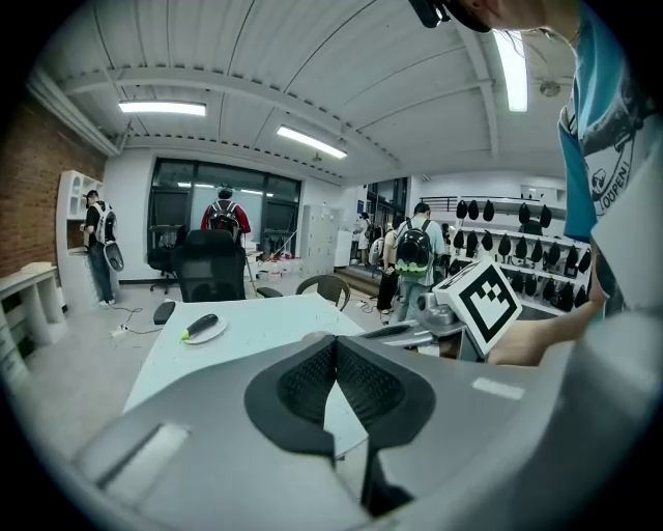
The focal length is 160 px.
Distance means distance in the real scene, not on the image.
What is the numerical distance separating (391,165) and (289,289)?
322.4cm

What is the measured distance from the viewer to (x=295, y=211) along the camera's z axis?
13.340 feet

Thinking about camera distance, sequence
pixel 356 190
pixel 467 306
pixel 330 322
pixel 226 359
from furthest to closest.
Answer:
1. pixel 356 190
2. pixel 330 322
3. pixel 226 359
4. pixel 467 306

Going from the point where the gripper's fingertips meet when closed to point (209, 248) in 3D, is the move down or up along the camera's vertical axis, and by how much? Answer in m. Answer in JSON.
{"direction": "up", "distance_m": 0.140}

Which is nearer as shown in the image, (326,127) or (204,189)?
(326,127)

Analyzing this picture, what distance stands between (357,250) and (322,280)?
342.7 cm

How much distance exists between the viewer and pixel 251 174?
3.22 meters

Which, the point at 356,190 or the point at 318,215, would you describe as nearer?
the point at 318,215

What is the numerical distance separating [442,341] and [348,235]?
4.43 metres

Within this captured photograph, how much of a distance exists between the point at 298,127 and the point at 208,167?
225.5cm

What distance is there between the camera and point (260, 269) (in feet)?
10.97

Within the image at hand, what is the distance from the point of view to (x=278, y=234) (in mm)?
3911

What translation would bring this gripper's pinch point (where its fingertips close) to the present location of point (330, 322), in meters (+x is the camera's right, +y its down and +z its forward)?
(-0.023, 0.192, 0.498)

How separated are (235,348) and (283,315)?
25.0 centimetres

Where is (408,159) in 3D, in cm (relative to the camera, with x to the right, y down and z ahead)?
(152.8, -211.6, 272.2)

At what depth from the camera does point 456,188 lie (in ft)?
16.52

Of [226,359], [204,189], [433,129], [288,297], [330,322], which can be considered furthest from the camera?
[204,189]

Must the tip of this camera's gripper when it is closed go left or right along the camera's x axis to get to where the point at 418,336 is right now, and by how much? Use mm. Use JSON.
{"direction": "right", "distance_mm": 69}

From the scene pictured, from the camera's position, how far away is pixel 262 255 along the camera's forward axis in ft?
11.87

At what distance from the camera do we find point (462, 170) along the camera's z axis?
215.1 cm

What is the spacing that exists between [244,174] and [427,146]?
3.88 metres

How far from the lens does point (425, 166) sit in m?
2.56

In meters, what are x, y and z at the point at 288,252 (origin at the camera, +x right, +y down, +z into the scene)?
(-1.226, -0.237, 4.052)

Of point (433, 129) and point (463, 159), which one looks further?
point (463, 159)

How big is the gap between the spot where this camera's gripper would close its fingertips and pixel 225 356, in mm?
436

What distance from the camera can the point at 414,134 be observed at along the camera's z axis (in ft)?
6.22

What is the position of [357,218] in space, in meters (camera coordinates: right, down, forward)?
(0.766, -1.424, 5.022)
